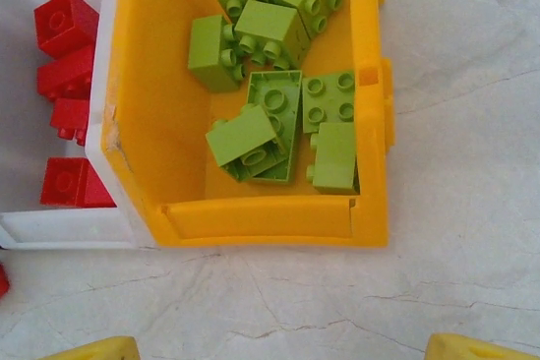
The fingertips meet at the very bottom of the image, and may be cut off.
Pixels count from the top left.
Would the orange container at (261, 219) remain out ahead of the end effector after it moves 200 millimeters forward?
No

